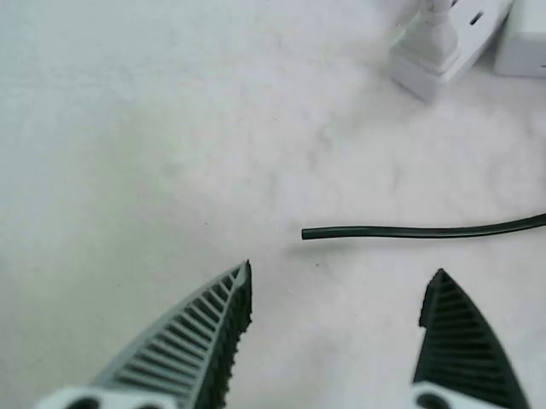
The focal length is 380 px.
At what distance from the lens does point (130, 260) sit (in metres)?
0.192

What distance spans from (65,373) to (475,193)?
20.6 cm

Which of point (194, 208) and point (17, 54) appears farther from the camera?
point (17, 54)

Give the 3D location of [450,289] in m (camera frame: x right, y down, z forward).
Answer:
(0.047, 0.023, 0.103)

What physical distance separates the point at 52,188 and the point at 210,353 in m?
0.172

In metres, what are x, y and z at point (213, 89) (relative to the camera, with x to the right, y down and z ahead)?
(-0.031, -0.060, 0.201)

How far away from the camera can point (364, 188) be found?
0.172 meters

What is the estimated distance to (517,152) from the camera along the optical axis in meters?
0.160

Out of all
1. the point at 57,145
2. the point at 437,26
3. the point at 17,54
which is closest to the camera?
the point at 437,26

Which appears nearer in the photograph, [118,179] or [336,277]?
[336,277]

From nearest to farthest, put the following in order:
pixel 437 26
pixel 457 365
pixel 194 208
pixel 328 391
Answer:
pixel 457 365 < pixel 437 26 < pixel 328 391 < pixel 194 208

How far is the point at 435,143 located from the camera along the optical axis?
16.9 cm

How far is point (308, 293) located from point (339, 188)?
49 mm

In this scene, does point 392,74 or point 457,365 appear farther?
point 392,74

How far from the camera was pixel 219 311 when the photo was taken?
0.100 m

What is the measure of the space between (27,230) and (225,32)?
0.497ft

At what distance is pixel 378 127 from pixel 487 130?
0.147ft

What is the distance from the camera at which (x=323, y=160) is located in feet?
0.588

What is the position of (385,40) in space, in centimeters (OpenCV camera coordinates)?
(5.3, -7.8, 18.4)

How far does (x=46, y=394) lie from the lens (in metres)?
0.187

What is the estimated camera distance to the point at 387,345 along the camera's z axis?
156 millimetres

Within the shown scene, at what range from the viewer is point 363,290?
0.163 meters

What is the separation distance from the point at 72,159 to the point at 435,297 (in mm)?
196
